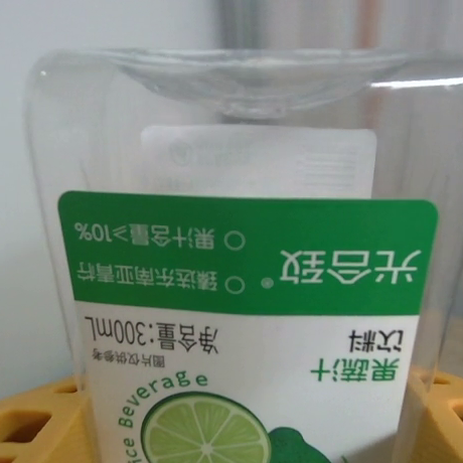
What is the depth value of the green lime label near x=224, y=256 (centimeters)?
roughly 5.3 cm
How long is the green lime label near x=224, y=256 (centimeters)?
roughly 5.0 cm
